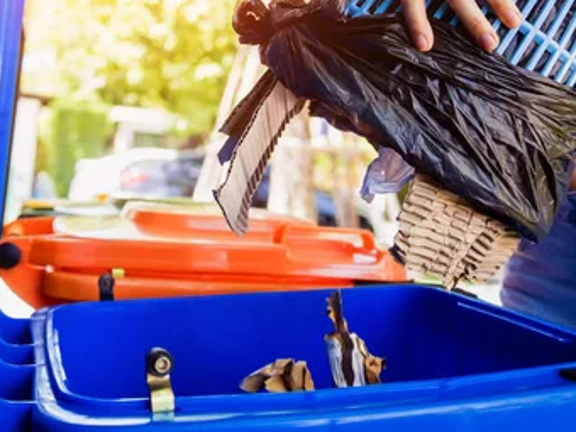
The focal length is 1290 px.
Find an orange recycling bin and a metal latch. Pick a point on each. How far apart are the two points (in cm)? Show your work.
Orange recycling bin: pixel (180, 256), depth: about 188.0 cm
Metal latch: pixel (160, 383), depth: about 113.6 cm
Difference in the image plane: about 6.4 cm
Depth difference = 188.0 - 113.6 = 74.4 cm
Straight-line distance = sqrt(difference in the image plane^2 + depth difference^2) = sqrt(6.4^2 + 74.4^2) = 74.7 cm
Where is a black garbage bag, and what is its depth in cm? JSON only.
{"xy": [427, 102], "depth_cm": 126.3}
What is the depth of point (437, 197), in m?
1.273
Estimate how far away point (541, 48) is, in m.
1.296
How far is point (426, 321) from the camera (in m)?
1.605
